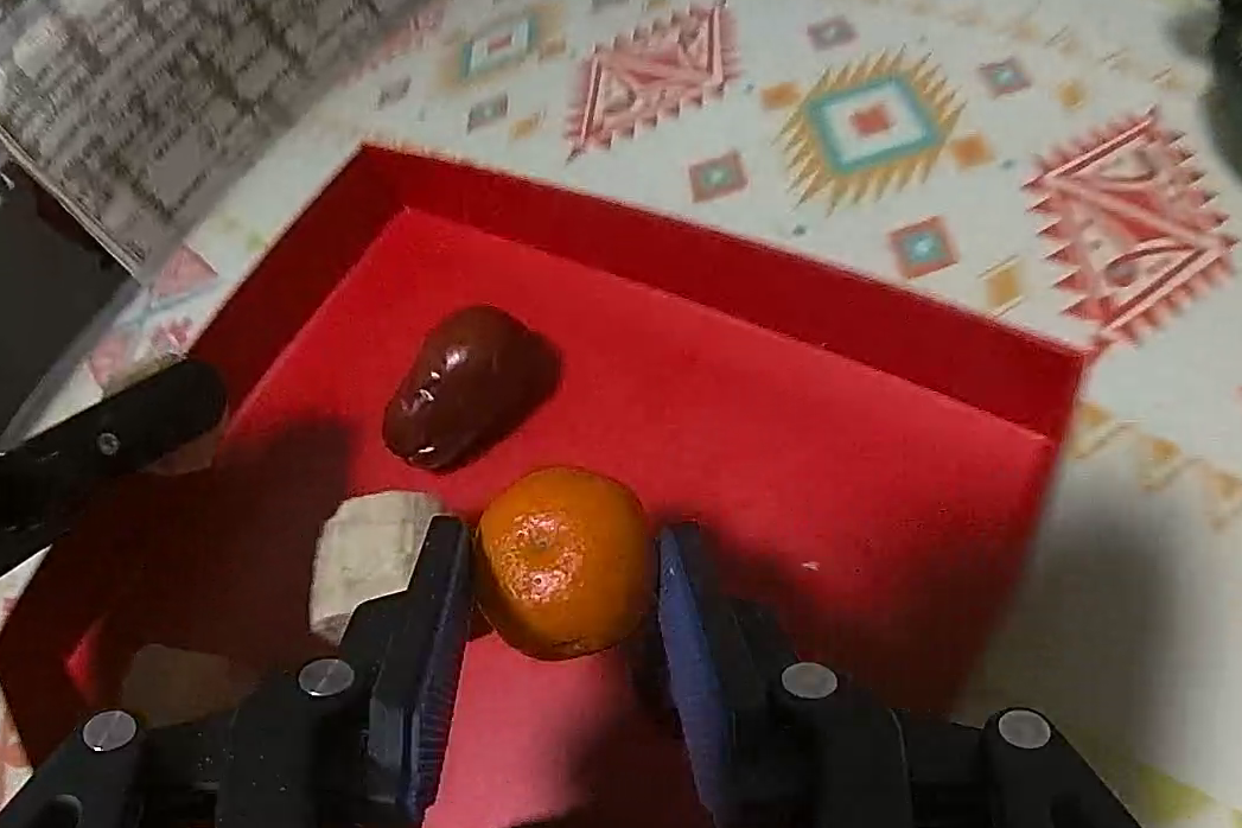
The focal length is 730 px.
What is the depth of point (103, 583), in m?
0.213
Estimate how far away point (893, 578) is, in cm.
13.9
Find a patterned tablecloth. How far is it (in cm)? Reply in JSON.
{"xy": [877, 113], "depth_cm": 21.8}
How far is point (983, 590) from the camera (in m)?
0.129
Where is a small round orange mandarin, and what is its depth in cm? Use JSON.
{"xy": [562, 562], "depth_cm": 11.4}
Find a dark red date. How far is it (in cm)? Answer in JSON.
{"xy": [467, 388], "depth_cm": 18.2}
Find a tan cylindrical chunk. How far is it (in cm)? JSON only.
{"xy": [373, 562], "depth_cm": 15.1}
